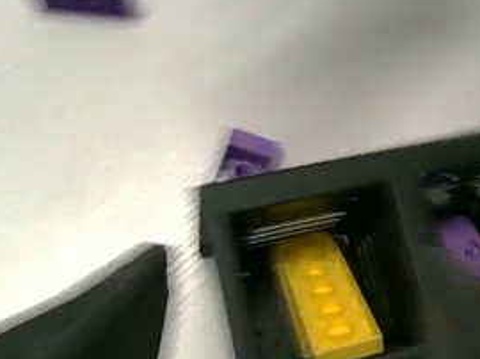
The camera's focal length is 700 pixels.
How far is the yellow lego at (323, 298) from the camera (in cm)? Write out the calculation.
True size ≈ 3.7 cm
Endpoints: (288, 310), (358, 287)
Size in pixels = √((358 - 288)² + (310 - 287)²) = 74 px
Distance from the camera = focal length · true size / size in pixels = 700 · 3.7 / 74 = 35.0 cm
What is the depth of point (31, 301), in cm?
40.4
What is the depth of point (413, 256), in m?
0.312
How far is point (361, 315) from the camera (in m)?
0.330
